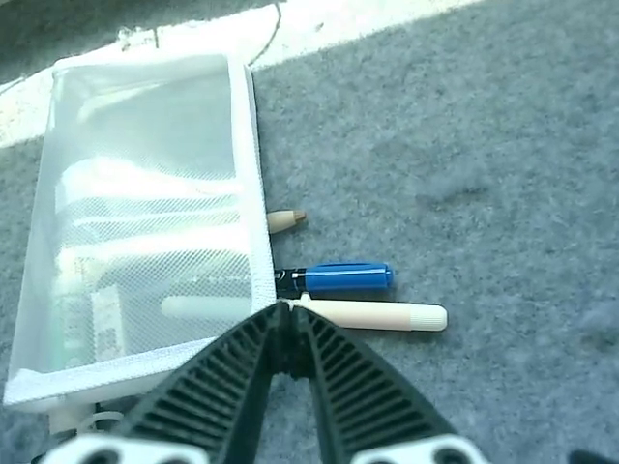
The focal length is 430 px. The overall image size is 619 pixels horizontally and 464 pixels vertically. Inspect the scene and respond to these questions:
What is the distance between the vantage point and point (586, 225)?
0.194m

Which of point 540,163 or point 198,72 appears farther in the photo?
point 198,72

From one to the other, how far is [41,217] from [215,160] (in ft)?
0.358

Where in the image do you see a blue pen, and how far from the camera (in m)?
(339, 277), 0.202 m

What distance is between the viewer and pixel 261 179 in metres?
0.244

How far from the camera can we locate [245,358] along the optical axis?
101 mm

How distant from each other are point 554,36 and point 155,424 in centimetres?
26.5

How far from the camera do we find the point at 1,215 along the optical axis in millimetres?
292

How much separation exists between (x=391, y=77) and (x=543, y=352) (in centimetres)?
16.7

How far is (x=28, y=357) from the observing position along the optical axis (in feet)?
0.696

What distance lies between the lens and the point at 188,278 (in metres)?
0.229

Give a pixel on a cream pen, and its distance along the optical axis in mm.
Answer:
(373, 316), 193 mm

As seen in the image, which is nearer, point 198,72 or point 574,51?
point 574,51

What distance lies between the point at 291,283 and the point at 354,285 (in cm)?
3.0

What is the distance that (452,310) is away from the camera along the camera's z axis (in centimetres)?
19.3

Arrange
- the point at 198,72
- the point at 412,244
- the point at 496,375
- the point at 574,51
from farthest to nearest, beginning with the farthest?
the point at 198,72, the point at 574,51, the point at 412,244, the point at 496,375

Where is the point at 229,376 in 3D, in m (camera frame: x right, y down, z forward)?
(-0.020, 0.031, 0.095)

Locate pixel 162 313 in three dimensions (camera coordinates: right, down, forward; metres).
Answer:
(-0.081, 0.042, 0.224)

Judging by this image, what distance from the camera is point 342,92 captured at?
0.260 meters
